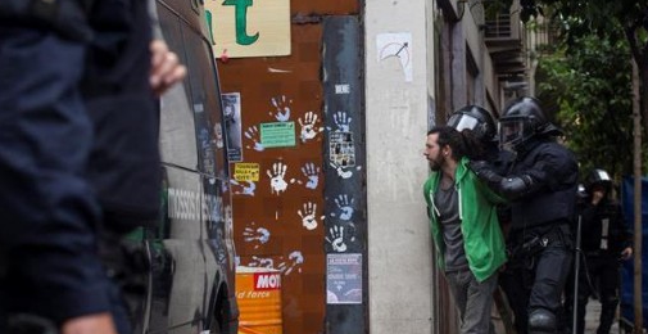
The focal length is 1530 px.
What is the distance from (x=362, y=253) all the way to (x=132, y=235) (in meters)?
5.01

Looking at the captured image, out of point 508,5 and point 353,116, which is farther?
point 508,5

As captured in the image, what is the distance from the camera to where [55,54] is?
2366 mm

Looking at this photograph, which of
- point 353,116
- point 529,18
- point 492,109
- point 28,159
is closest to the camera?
point 28,159

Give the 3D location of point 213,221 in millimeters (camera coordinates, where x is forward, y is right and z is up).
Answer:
(6992, -505, -250)

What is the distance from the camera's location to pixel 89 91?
2.54 m

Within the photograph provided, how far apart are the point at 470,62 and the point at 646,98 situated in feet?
15.2

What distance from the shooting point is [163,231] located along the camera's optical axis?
5783 mm

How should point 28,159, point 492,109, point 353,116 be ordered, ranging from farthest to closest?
point 492,109 → point 353,116 → point 28,159

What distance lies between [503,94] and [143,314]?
69.2ft

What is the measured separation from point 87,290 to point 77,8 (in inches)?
18.4

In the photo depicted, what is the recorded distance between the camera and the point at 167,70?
277 centimetres

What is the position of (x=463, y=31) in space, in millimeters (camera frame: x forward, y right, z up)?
(14317, 1313, 1271)

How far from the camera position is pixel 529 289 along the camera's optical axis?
32.0 feet

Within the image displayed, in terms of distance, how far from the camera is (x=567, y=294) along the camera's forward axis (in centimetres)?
1466

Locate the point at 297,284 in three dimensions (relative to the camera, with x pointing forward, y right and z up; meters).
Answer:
(10.30, -0.18, -0.79)

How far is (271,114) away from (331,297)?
1.29 meters

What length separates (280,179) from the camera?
10.3 m

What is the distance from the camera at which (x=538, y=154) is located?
9.64 metres

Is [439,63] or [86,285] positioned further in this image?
[439,63]

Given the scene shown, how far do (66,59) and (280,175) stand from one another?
26.0 feet

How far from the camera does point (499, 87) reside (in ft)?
80.3

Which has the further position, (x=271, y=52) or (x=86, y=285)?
(x=271, y=52)
